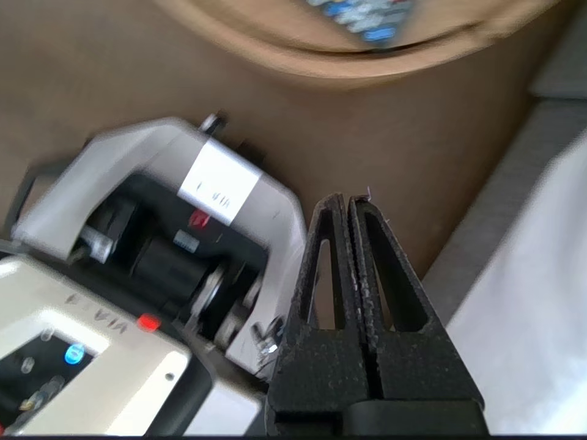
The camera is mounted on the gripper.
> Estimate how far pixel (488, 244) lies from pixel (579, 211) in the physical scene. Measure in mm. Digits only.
186
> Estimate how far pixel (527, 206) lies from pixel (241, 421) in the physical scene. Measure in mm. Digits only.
523
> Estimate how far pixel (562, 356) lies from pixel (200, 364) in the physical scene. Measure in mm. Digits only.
394
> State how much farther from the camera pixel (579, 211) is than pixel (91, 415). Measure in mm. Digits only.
199
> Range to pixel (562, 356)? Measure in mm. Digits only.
426
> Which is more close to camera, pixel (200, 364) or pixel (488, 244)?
pixel (200, 364)
